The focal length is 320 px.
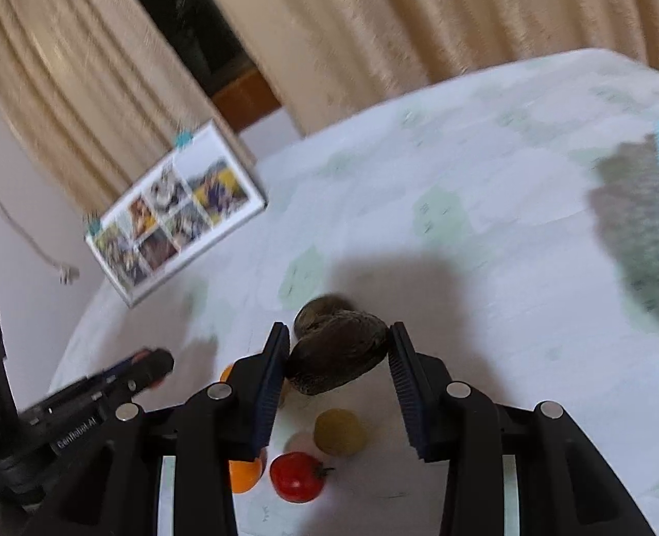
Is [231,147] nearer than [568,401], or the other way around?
[568,401]

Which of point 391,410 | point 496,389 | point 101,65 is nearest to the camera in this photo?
point 496,389

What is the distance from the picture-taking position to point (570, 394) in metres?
0.106

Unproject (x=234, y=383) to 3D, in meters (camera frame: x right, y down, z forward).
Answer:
(-0.028, 0.034, 0.086)

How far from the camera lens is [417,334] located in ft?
0.580

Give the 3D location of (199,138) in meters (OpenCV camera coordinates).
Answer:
(-0.178, -0.174, 0.380)

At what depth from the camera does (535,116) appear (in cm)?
25.1

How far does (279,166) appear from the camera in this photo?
1.517 ft

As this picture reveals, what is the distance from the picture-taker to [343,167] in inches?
14.79

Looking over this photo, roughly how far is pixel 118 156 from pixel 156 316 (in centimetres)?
58.9

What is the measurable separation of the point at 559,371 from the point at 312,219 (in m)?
0.270

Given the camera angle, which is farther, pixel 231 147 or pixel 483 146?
pixel 231 147

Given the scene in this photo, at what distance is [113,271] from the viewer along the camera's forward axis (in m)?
0.434

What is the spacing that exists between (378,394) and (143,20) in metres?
0.820

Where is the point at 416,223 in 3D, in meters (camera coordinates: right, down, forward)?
(0.069, -0.035, 0.242)

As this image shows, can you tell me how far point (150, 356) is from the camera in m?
0.179

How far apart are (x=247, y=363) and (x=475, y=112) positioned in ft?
1.189

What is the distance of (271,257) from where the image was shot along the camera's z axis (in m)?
0.321

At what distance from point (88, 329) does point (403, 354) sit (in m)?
0.707

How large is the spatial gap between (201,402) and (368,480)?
4.17 inches

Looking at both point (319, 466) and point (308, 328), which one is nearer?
point (319, 466)

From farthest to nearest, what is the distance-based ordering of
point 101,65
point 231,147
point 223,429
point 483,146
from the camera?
point 101,65
point 231,147
point 483,146
point 223,429

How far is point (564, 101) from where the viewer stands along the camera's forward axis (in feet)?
0.790
